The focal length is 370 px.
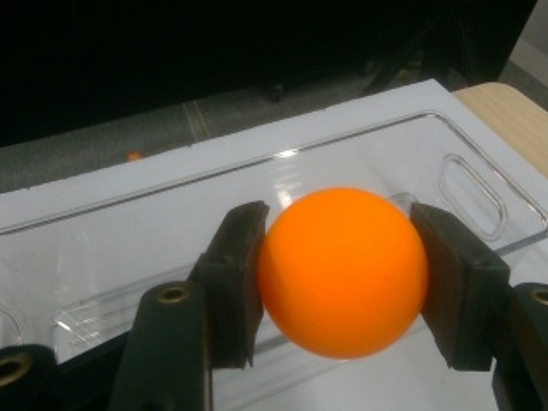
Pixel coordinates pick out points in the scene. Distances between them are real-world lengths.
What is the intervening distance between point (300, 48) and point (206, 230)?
3.545ft

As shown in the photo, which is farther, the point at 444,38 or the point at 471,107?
the point at 444,38

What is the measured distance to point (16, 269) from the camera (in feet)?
0.640

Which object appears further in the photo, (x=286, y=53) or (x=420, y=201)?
(x=286, y=53)

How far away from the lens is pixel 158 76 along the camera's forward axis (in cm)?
109.8

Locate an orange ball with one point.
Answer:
[343, 273]

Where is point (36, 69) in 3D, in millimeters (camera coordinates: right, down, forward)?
(-597, -345, 985)

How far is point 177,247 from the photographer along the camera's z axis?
0.756 feet

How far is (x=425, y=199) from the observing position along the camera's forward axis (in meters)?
0.257

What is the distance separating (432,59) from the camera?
124.5 centimetres

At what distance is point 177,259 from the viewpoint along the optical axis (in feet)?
0.783

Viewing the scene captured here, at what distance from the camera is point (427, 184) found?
0.813 ft

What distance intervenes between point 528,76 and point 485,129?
4.951ft

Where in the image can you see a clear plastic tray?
[488,194]

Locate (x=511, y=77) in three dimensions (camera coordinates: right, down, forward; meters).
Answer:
(0.980, -0.527, 1.455)

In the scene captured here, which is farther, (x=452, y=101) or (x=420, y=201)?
(x=452, y=101)

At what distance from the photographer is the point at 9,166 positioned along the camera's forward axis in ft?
4.115

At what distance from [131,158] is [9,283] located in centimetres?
111.3

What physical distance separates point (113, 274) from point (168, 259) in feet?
0.105
